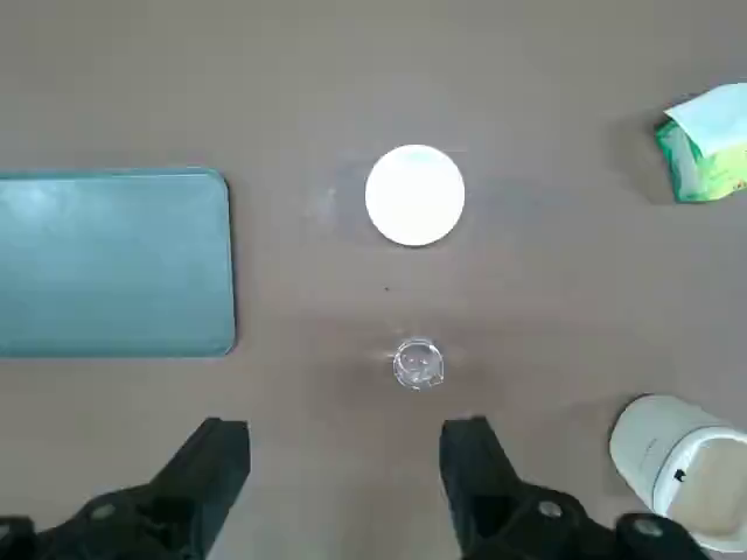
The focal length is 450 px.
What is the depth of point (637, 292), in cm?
59.6
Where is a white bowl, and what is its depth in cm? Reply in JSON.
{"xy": [413, 196], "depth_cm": 57.9}
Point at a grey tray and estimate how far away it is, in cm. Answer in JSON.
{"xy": [111, 263], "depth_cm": 60.4}
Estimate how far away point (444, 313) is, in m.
0.605
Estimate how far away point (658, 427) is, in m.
0.530
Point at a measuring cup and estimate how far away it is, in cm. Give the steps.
Pixel: (418, 363)
Edges: (392, 364), (444, 364)
Size in the image = 444 − 392 = 52 px
Actual size ≈ 7.0 cm
Distance from the camera = focal length × actual size ÷ size in the image = 450 × 7.0 ÷ 52 = 60.6 cm
